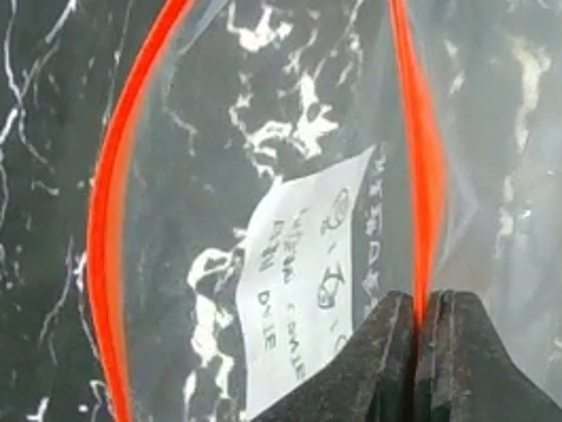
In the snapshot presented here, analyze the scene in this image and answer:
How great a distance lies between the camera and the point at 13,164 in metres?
0.453

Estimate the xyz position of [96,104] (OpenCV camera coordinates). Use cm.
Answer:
(-8.1, -4.9, 44.7)

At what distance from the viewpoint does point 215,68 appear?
1.428ft

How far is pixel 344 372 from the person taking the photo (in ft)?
0.360

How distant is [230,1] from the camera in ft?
1.434

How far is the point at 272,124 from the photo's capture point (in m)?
0.425

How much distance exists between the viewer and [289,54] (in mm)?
427

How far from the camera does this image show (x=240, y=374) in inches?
16.28

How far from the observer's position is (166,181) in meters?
0.434

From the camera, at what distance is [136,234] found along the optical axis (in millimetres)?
434
